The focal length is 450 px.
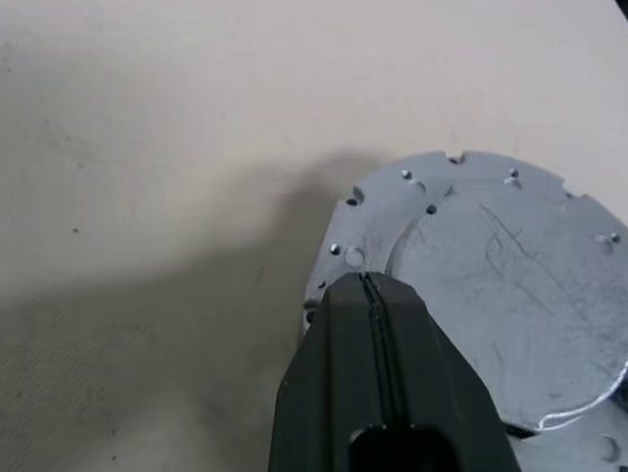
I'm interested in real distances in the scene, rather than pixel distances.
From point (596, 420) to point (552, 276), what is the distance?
0.107ft

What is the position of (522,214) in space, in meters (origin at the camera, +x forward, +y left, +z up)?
(0.115, -0.054, 0.006)

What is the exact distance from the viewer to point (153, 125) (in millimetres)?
131

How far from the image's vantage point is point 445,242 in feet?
0.355

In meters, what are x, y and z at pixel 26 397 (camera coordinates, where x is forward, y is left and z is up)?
(0.095, 0.061, -0.034)

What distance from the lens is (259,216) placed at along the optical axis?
0.132 m

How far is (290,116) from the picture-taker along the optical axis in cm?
15.2

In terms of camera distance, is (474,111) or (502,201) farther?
(474,111)

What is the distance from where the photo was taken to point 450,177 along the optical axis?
120mm

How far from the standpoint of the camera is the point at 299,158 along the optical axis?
147 mm

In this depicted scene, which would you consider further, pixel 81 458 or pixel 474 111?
pixel 474 111

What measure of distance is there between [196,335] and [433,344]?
68 millimetres

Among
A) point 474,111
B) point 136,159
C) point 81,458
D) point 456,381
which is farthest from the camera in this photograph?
point 474,111

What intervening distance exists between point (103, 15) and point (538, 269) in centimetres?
14.3

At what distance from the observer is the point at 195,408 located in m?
0.106

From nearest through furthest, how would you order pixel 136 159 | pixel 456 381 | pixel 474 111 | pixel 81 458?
pixel 456 381 → pixel 81 458 → pixel 136 159 → pixel 474 111

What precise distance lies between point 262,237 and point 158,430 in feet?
0.185

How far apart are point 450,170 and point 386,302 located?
60 millimetres

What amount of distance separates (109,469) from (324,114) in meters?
0.123

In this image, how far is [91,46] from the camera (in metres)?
0.133

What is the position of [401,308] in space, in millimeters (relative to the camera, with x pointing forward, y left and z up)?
(72, -14, -12)

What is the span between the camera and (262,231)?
0.429 feet

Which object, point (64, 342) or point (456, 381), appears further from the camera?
point (64, 342)
